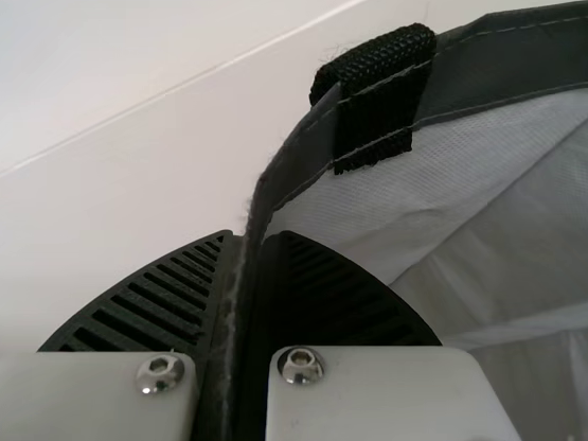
Along the camera's viewing axis, the spot at pixel 1,51 is 34.3 cm out.
From the viewpoint of this photo, the spot at pixel 55,171 is 41.4 cm away.
Straight-line distance, the spot at pixel 1,51 to the spot at pixel 171,48: 14.9 cm.
The spot at pixel 125,243 has a depth from the camera of 48.7 cm.
